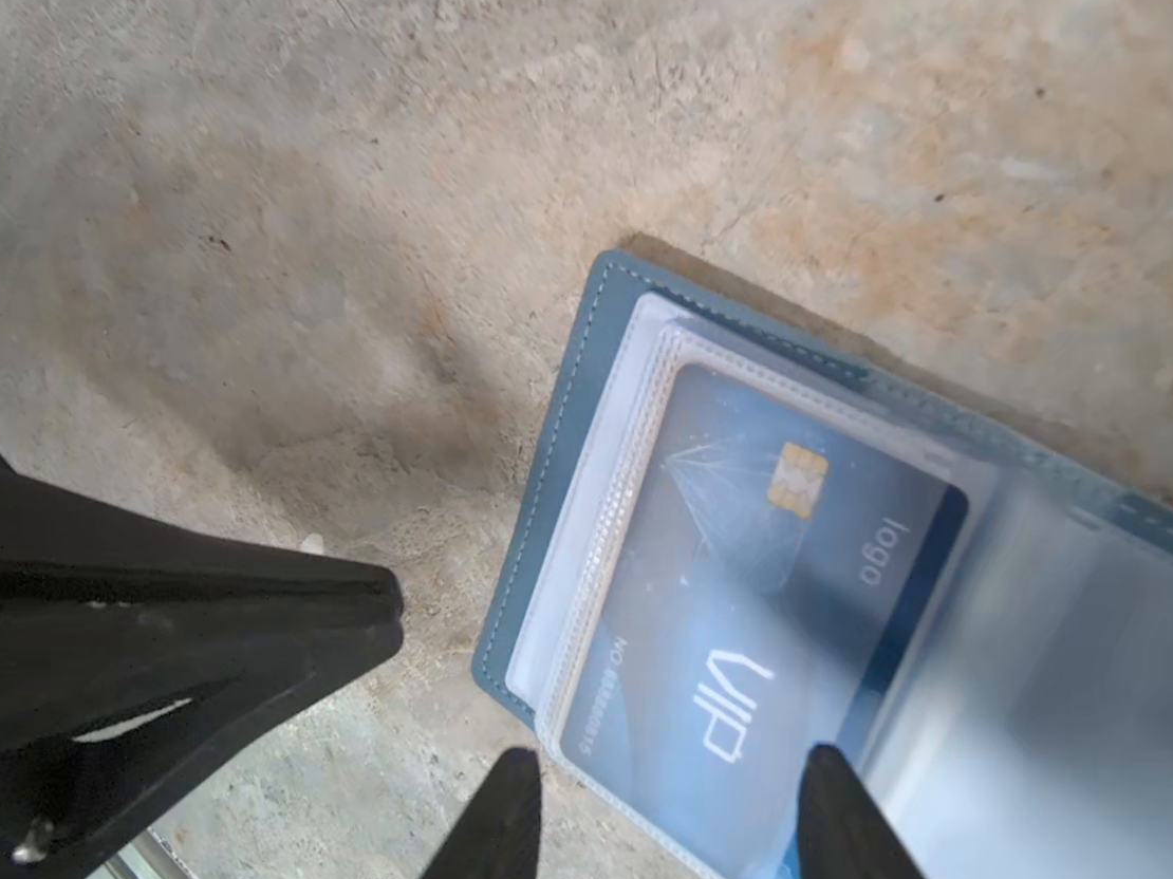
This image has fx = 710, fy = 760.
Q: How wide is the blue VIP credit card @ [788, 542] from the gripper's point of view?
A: around 2.1 in
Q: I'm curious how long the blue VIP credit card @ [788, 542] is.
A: around 3.3 in
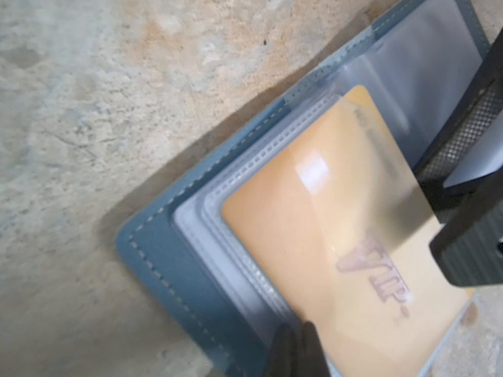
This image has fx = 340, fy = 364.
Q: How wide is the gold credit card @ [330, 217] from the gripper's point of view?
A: around 2.2 in
